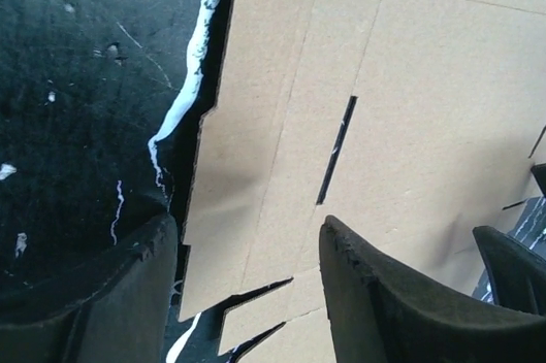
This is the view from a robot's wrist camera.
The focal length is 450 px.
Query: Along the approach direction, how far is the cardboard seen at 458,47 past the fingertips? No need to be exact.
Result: 0.08 m forward.
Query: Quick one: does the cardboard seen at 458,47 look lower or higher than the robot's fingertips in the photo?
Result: In the photo, the cardboard seen at 458,47 appears higher than the robot's fingertips.
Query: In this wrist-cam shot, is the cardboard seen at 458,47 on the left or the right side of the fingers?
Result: It's right for the cardboard seen at 458,47.
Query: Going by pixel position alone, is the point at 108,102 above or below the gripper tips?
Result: In the picture, the point at 108,102 is above the gripper tips.
